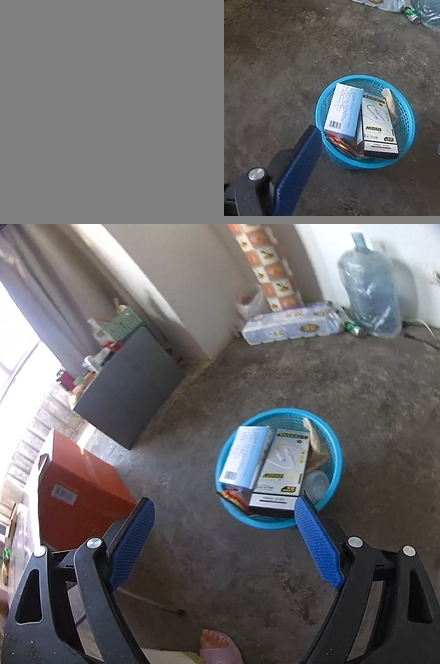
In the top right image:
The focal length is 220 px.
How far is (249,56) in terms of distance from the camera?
829 millimetres

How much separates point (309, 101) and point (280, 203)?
0.708m

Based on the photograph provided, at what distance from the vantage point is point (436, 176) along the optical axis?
702 mm

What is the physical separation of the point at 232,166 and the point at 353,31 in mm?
751

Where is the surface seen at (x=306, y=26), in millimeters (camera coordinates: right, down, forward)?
(-127, -355, 949)

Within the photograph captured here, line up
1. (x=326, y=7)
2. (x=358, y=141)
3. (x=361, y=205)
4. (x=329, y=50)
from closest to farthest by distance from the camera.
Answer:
(x=358, y=141)
(x=361, y=205)
(x=329, y=50)
(x=326, y=7)

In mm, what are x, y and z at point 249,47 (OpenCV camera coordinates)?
(-348, -225, 848)

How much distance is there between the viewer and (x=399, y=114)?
59.0cm

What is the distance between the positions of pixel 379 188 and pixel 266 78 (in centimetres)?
53.4

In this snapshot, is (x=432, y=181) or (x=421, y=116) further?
(x=421, y=116)

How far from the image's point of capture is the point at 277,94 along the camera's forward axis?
2.546ft

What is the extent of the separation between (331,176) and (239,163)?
290 millimetres

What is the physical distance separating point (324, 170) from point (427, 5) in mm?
949

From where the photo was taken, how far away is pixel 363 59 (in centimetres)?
90.7

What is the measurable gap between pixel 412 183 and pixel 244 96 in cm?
63.5

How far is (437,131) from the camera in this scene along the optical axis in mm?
790

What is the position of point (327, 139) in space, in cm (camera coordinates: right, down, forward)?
(-1.3, 7.1, 50.2)

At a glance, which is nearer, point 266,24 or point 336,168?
point 336,168

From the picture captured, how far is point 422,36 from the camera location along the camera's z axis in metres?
1.041

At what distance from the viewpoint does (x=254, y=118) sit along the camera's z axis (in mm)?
721

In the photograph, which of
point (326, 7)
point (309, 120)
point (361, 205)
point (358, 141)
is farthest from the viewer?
point (326, 7)

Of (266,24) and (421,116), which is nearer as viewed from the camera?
(421,116)

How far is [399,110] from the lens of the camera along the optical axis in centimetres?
58.9
